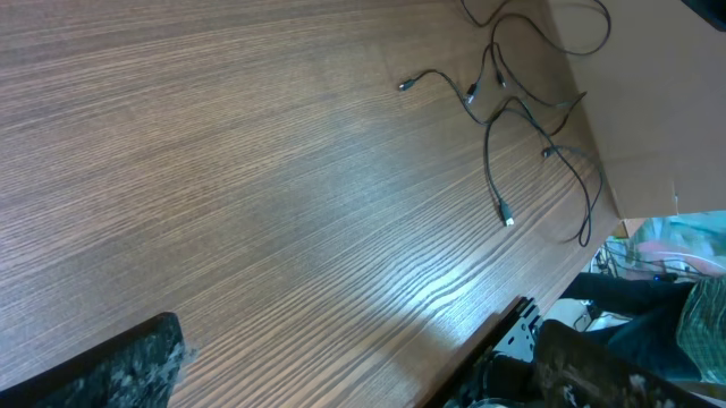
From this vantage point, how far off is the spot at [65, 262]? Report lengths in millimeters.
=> I'd say 293mm.
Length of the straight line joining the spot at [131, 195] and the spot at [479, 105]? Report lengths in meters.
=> 0.497m
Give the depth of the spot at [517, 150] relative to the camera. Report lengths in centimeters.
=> The depth is 63.1cm.
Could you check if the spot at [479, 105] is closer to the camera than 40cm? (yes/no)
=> no
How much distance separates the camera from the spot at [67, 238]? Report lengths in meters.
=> Somewhere near 0.295m.
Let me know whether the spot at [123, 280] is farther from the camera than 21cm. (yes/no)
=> yes
